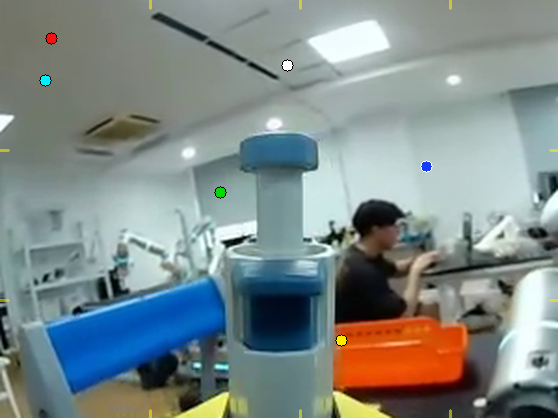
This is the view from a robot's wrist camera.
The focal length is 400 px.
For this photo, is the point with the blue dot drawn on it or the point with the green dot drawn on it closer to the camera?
the point with the blue dot drawn on it
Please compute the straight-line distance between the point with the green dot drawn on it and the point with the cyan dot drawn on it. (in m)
3.99m
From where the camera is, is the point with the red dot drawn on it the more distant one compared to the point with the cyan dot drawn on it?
no
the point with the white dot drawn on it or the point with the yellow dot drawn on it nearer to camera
the point with the yellow dot drawn on it
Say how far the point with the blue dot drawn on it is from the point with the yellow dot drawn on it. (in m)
4.88m
